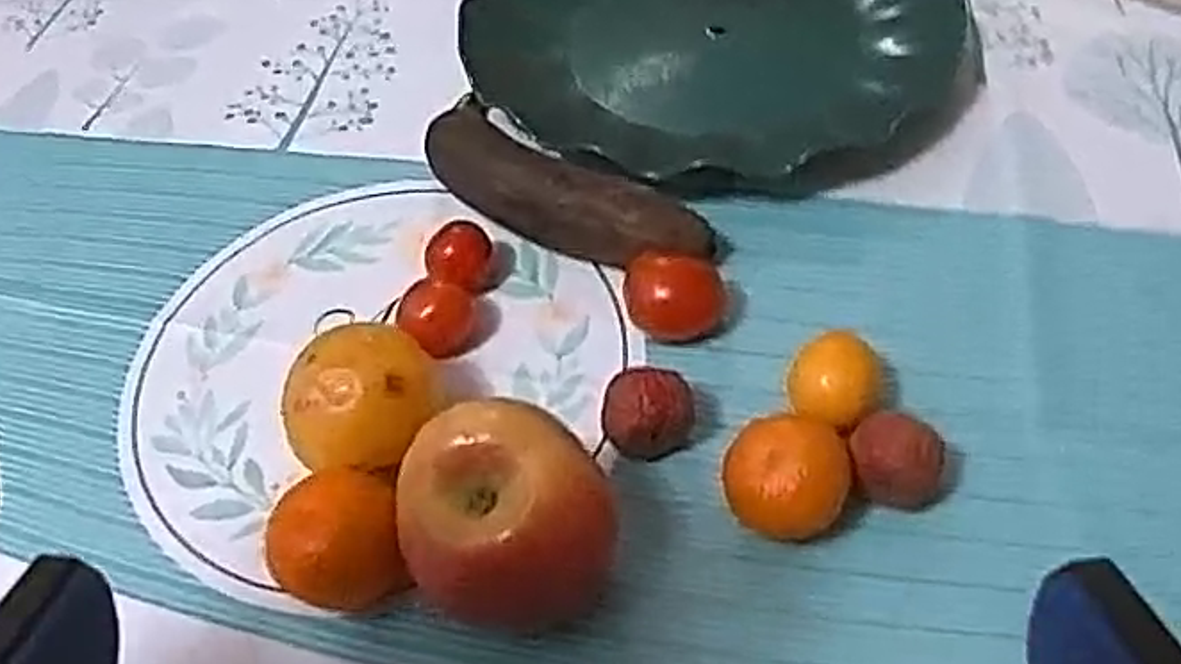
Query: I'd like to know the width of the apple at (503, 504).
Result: 6.3 cm.
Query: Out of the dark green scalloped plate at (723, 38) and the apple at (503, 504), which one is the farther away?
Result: The dark green scalloped plate.
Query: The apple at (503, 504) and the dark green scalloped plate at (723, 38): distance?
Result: 29.5 cm.
